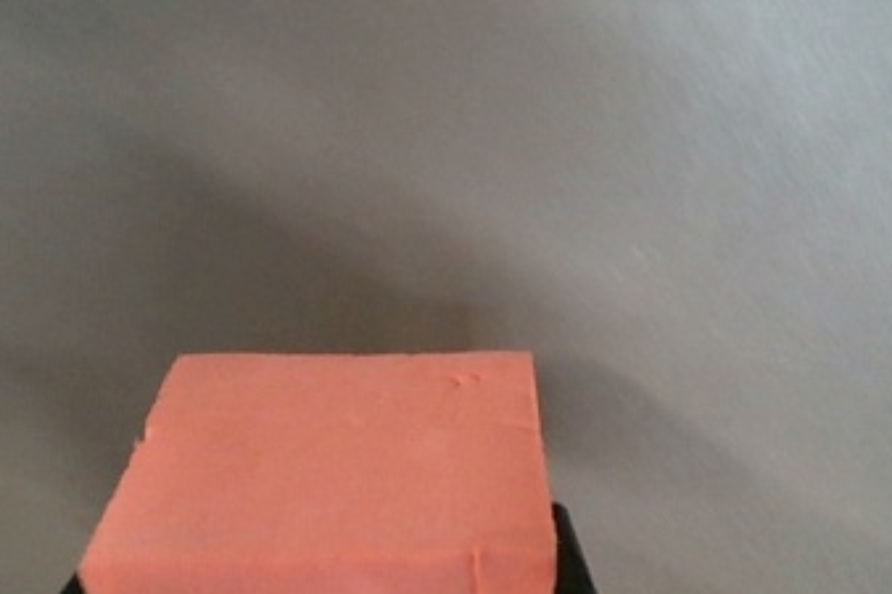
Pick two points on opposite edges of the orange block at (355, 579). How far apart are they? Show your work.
Actual size ≈ 5.8 cm
Edges: (83, 579), (552, 579)
Size in the image = 552 - 83 = 469 px
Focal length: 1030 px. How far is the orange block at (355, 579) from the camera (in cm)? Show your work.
Depth = focal length * actual size / size in the image = 1030 * 5.8 / 469 = 12.7 cm
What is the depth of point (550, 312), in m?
0.197
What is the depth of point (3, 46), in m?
0.196
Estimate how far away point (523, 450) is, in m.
0.145
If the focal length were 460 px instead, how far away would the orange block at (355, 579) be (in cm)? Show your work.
Depth = focal length * actual size / size in the image = 460 * 5.8 / 469 = 5.7 cm
